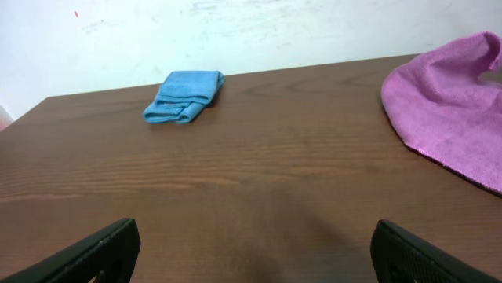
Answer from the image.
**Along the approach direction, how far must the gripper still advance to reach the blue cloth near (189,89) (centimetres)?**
About 41.0 centimetres.

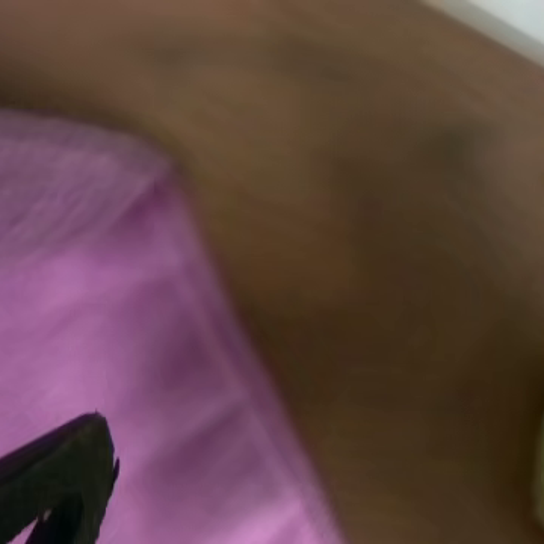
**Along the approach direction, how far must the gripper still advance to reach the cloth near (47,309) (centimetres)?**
About 6.0 centimetres.

